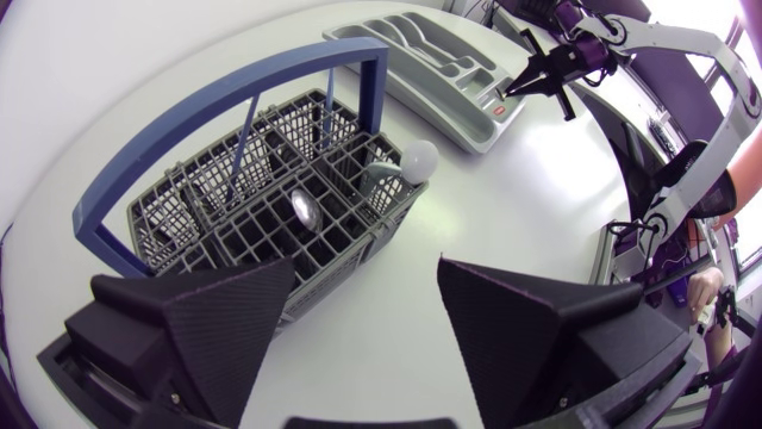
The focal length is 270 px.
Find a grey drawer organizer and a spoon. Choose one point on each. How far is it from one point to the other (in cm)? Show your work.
Grey drawer organizer: at (443, 78), depth ≈ 41.8 cm
Spoon: at (305, 206), depth ≈ 16.4 cm
Difference across the image ≈ 26.4 cm
Depth difference = 41.8 - 16.4 = 25.4 cm
Straight-line distance = √(difference across the image² + depth difference²) = √(26.4² + 25.4²) = 36.6 cm
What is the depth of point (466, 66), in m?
0.485
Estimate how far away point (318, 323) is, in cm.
25.2
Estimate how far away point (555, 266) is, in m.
0.323
